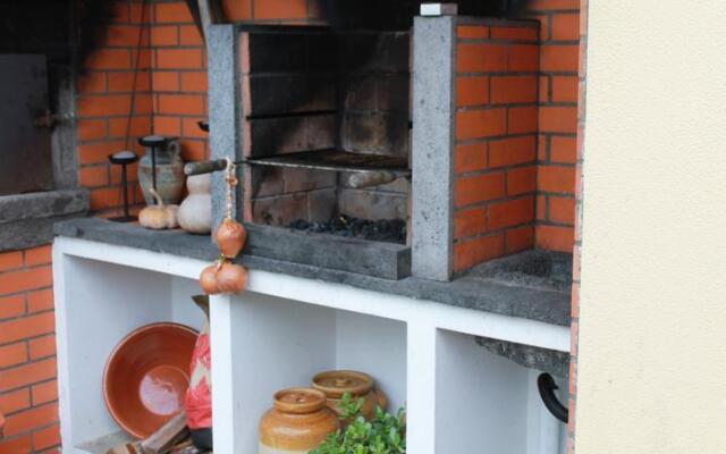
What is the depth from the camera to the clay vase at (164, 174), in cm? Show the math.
Edges: (165, 135), (165, 204)
Physical size parallel to the image plane ≈ 26.4 cm
Size in pixels = 204 - 135 = 69 px
Focal length ≈ 1040 px
Depth = focal length × physical size / size in pixels = 1040 × 26.4 / 69 = 397.9 cm
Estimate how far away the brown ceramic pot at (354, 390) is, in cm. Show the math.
Edges: (311, 384), (387, 398)
Physical size parallel to the image plane ≈ 27.5 cm
Size in pixels = √((387 - 311)² + (398 - 384)²) = 77 px
Depth = focal length × physical size / size in pixels = 1040 × 27.5 / 77 = 371.4 cm
